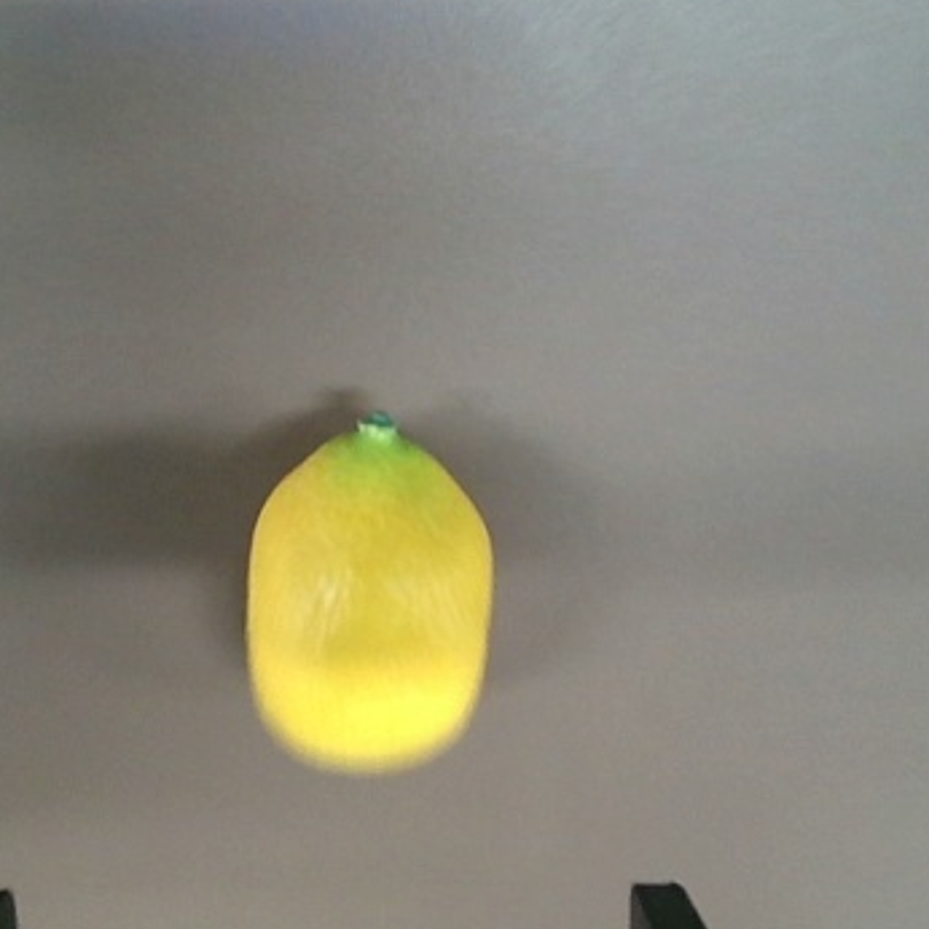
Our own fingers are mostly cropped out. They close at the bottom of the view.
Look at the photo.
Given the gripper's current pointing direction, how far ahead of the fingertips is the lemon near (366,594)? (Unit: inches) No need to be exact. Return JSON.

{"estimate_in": 3}

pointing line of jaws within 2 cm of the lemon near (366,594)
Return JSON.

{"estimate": false}

